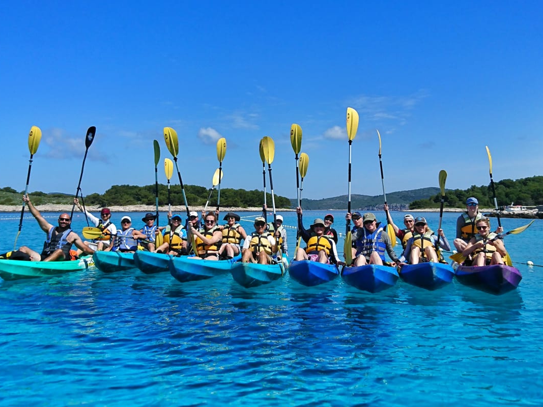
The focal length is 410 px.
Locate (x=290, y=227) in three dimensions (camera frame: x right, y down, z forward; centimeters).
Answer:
(196, 242, 4163)

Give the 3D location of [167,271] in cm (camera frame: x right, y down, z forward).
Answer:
(-360, 236, 1400)

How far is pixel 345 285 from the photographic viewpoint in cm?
1173

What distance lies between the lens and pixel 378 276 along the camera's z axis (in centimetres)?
896

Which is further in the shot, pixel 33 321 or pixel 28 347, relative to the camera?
pixel 33 321

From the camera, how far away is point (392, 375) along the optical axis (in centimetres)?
536

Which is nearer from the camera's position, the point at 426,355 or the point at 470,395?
the point at 470,395

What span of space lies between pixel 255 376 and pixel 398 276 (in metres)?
5.21

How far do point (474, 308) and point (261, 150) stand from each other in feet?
27.6

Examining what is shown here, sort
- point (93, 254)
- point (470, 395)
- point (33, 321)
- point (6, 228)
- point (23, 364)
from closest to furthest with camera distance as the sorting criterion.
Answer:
point (470, 395) < point (23, 364) < point (33, 321) < point (93, 254) < point (6, 228)

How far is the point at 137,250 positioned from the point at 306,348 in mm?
8393

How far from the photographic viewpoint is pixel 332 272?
9.89 m

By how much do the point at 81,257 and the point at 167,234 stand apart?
3.03 metres

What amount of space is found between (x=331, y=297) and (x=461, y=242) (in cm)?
339

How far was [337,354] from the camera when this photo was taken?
6.03m

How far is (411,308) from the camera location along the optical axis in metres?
8.97

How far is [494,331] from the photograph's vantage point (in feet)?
23.7

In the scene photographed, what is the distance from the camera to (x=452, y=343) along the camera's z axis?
21.6 feet

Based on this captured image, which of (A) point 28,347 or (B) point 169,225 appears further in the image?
(B) point 169,225

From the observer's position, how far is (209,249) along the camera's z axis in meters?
11.8

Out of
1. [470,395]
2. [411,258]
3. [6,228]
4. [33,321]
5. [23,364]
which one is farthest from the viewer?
[6,228]

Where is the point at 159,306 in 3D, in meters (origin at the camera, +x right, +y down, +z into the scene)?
(-2.48, 2.26, 8.94)

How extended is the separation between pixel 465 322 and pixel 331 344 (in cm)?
304
